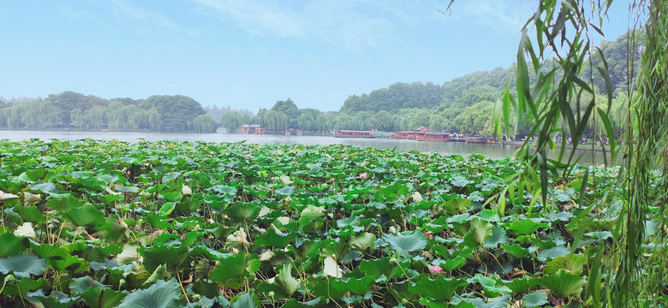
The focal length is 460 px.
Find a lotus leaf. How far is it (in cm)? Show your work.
Pixel: (407, 242)
Edge pixels: (383, 239), (426, 243)
Apparent size = √((426 - 383)² + (243 - 239)²) = 43 px
Physical size ≈ 38.2 cm
Distance = focal length · physical size / apparent size = 460 · 38.2 / 43 = 408.7 cm
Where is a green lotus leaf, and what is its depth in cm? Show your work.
Pixel: (437, 287)
Edge pixels: (408, 289), (468, 284)
Apparent size = √((468 - 408)² + (289 - 284)²) = 60 px
Physical size ≈ 48.4 cm
Distance = focal length · physical size / apparent size = 460 · 48.4 / 60 = 371.1 cm
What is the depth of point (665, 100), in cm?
364.0
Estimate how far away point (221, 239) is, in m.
4.209
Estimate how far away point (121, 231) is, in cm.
416.1
